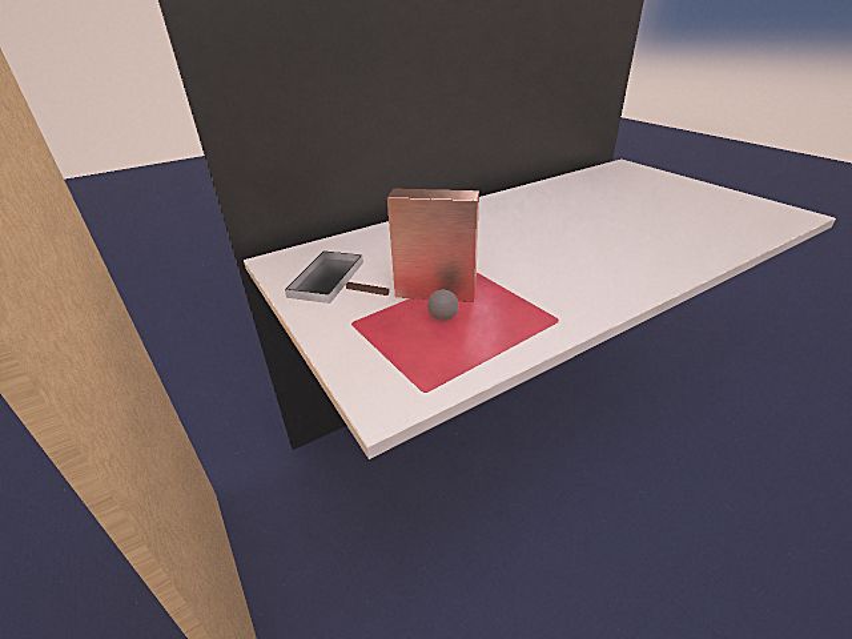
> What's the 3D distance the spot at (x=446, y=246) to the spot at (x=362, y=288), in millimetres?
About 208 mm.
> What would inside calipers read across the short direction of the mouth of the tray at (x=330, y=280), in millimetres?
About 91 mm.
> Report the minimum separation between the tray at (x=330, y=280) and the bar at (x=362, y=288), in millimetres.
About 8 mm.
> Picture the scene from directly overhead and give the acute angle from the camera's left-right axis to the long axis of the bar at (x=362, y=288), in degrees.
About 20°.
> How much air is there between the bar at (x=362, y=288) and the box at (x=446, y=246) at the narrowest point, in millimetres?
About 16 mm.
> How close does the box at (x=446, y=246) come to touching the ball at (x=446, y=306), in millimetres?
About 31 mm.
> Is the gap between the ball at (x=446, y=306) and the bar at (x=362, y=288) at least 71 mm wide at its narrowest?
Yep.
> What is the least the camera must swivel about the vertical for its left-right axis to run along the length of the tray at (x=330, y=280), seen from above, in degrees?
About 74°.
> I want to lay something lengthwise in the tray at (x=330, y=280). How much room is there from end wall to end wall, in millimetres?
About 169 mm.
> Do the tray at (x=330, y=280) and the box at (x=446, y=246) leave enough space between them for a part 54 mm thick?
Yep.
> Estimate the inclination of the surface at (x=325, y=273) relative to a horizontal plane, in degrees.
About 0°.
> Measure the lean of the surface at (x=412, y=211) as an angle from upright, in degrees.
About 0°.
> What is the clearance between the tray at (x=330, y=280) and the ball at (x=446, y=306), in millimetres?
About 203 mm.
